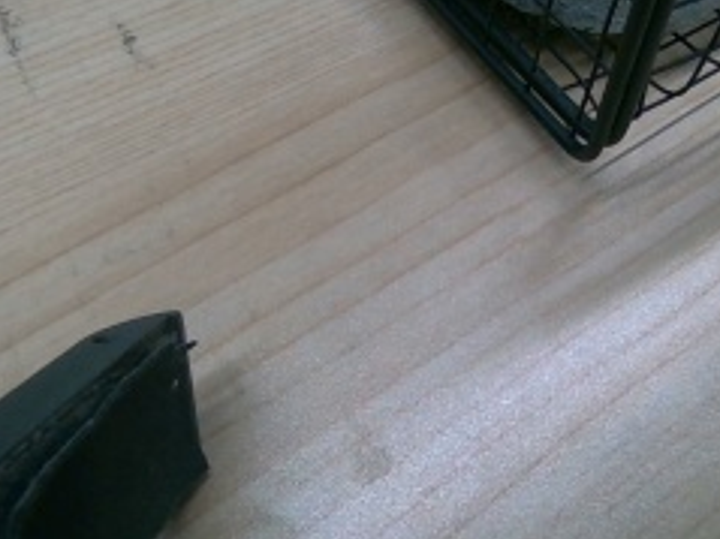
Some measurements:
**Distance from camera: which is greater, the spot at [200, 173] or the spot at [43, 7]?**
the spot at [43, 7]

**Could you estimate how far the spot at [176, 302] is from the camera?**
11.4 cm

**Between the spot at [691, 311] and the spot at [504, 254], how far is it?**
3.3 cm

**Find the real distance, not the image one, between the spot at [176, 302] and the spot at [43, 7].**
8.3 cm

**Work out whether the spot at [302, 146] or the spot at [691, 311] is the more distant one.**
the spot at [302, 146]

